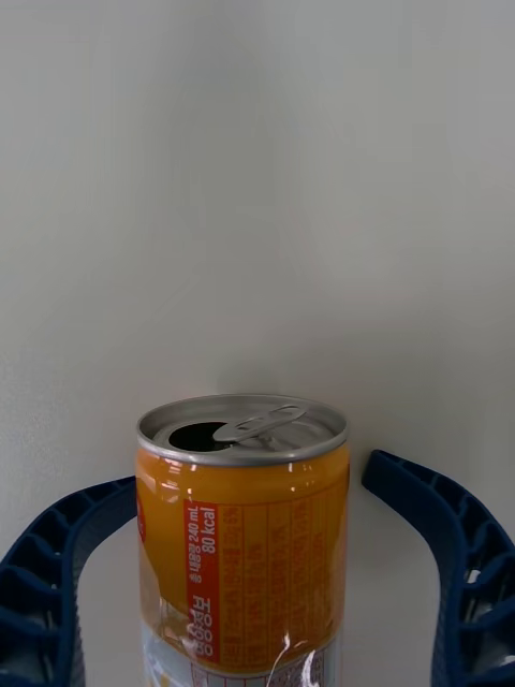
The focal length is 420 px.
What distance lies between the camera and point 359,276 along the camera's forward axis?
0.406 ft

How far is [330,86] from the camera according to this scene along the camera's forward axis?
0.387ft

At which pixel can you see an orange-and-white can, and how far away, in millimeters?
(243, 527), 92 millimeters

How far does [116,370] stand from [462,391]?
106 millimetres

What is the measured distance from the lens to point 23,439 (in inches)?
5.30

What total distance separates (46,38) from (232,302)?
0.307ft

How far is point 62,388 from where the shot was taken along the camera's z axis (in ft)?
0.435

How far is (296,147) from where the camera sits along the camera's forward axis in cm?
12.1

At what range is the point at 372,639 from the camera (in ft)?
0.447

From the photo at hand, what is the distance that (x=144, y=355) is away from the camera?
0.130 meters

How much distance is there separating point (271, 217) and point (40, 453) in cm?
10.5

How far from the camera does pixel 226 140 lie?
12.1cm

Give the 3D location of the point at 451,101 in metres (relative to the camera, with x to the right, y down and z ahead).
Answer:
(0.055, -0.068, 0.117)

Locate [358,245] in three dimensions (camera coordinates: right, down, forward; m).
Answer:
(0.030, -0.029, 0.123)
